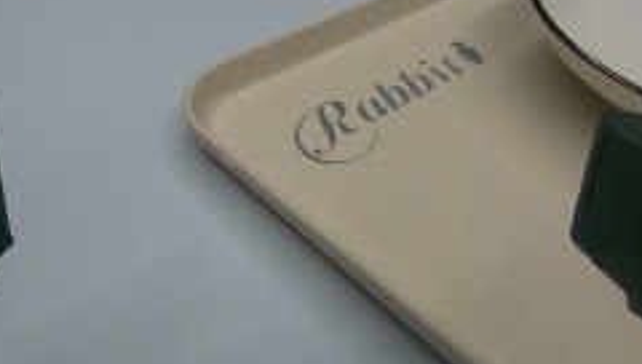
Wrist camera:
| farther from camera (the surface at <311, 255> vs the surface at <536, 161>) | the surface at <536, 161> |
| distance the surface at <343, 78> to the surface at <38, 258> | 13.6cm |
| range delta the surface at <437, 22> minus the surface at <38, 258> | 11.1cm |
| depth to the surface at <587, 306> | 15.8cm |
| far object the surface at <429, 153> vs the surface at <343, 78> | the surface at <343, 78> |
